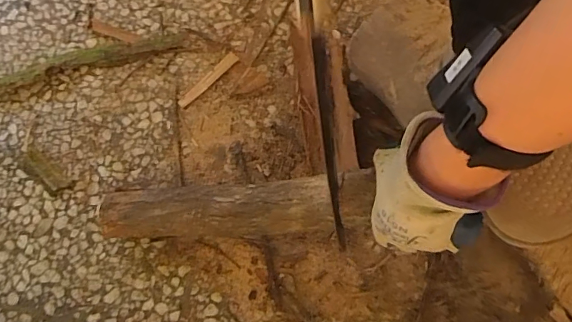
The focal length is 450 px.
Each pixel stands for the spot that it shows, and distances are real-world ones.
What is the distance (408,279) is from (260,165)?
0.233 m

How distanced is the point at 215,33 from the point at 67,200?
0.305 metres

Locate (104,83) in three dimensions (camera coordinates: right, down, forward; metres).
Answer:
(-0.253, -0.109, 0.632)

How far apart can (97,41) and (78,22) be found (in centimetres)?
4.4

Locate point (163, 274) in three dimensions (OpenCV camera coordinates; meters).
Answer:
(-0.150, 0.138, 0.553)

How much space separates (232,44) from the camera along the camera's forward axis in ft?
2.146

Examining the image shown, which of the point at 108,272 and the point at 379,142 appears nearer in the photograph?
the point at 108,272

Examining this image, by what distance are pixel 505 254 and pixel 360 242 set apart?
0.173 meters

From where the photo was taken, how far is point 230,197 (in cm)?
48.4

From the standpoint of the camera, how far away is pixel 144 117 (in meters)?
0.619

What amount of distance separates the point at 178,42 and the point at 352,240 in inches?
14.60

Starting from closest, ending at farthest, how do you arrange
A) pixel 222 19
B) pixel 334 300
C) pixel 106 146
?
pixel 334 300, pixel 106 146, pixel 222 19

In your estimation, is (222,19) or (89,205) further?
(222,19)

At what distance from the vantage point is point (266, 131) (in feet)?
2.011

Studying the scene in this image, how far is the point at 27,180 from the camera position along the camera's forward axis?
58.5 centimetres

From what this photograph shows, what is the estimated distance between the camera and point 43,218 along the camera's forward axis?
22.44 inches

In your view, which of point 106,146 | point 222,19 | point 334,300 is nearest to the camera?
point 334,300

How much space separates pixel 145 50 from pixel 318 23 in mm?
378

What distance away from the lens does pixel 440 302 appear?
21.31 inches

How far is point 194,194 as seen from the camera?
19.69 inches

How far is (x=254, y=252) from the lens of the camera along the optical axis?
1.829 feet

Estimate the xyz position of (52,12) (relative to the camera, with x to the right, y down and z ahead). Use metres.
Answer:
(-0.343, -0.219, 0.668)
